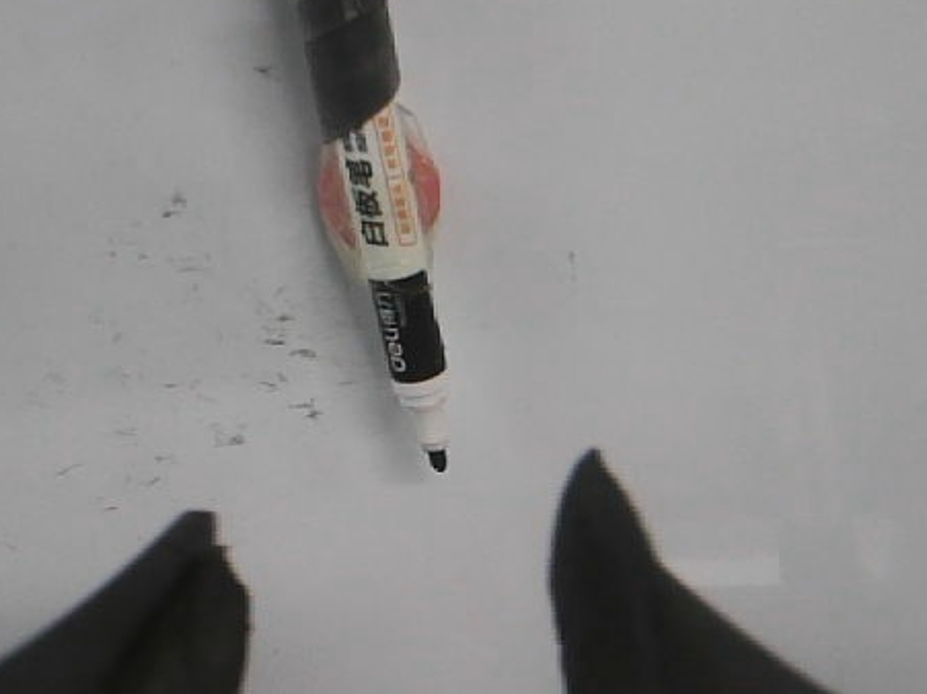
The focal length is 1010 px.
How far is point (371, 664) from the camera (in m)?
0.314
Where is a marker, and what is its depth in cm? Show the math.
Location: (381, 191)
Opposite edges: (318, 198), (436, 179)
Size in pixels = √((436 − 318)² + (198 − 179)²) = 120 px
True size ≈ 2.8 cm
Depth = focal length × true size ÷ size in pixels = 1010 × 2.8 ÷ 120 = 23.6 cm
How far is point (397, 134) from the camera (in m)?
0.223
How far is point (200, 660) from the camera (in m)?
0.107
